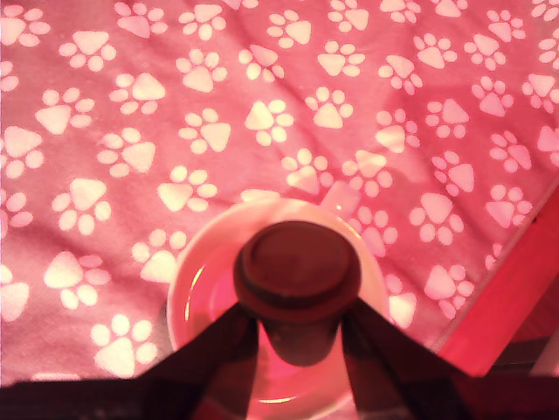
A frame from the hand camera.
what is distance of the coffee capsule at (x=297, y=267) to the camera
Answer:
about 10.3 cm
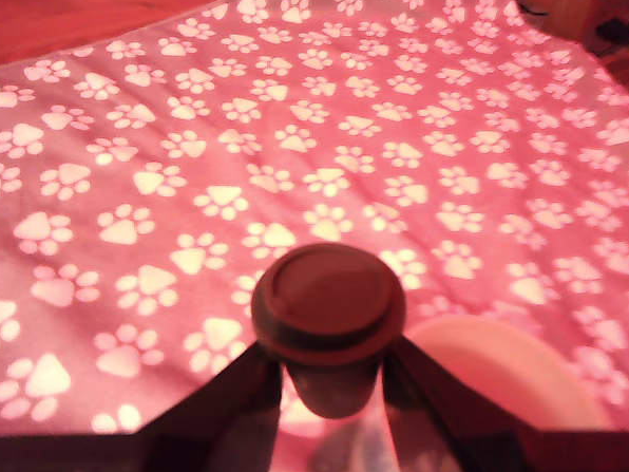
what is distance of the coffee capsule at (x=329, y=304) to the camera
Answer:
about 10.0 cm
